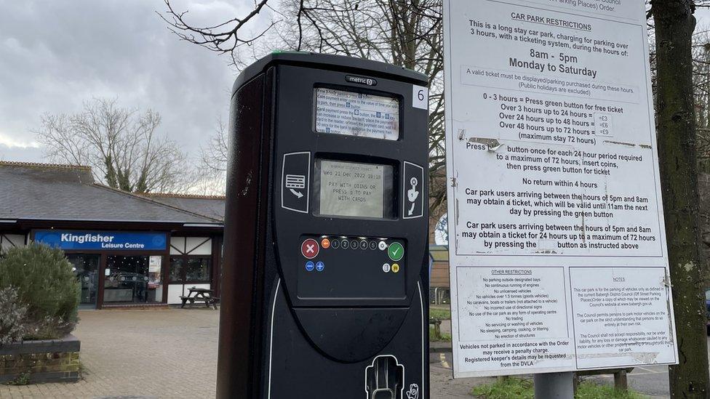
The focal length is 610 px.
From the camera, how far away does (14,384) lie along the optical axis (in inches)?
309

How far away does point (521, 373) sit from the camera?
1.92m

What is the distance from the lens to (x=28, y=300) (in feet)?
27.6

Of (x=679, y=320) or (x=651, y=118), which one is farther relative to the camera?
(x=679, y=320)

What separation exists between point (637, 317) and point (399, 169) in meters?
0.99

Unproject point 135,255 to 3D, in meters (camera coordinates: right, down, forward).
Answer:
(-8.01, 2.04, 22.23)

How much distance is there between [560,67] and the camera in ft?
7.23

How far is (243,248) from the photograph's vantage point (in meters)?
2.04

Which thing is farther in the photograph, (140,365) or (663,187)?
(140,365)

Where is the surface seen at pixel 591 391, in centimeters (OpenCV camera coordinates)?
(289, 235, 746)

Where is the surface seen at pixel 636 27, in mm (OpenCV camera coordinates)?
(1105, -673, 2389)

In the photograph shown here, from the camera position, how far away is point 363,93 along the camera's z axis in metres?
2.10

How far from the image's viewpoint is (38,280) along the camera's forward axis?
334 inches

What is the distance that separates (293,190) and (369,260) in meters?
0.34

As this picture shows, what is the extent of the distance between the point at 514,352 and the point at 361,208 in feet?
2.26

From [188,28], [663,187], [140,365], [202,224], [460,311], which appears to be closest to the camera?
[460,311]

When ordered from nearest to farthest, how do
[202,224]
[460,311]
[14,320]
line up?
[460,311] < [14,320] < [202,224]

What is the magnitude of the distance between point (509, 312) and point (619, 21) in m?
1.23

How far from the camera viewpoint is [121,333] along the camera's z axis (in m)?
14.8

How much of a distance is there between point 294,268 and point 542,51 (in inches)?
46.6

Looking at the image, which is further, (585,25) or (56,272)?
(56,272)

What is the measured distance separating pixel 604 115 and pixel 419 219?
2.60 feet

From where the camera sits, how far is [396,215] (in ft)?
6.77
